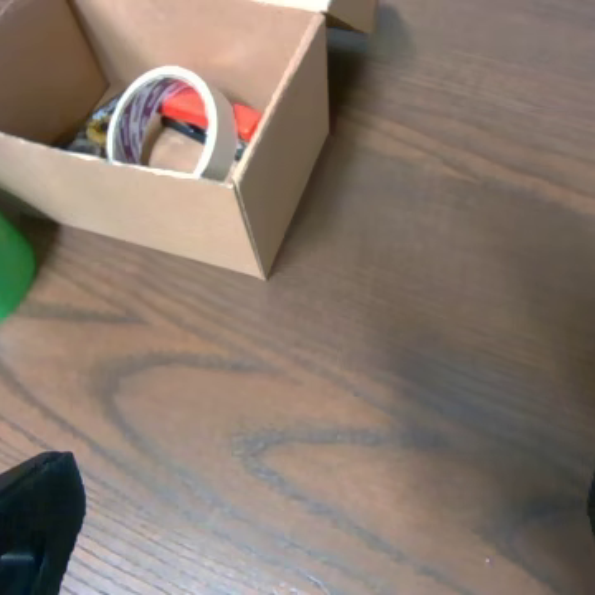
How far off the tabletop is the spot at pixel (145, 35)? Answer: Its height is 48 mm.
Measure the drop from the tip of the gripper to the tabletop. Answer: I'd estimate 205 mm.
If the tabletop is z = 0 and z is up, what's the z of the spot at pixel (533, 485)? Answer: It's 0 mm up.
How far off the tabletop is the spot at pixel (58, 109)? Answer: Its height is 33 mm.
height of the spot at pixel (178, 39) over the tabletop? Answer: It's 52 mm up.
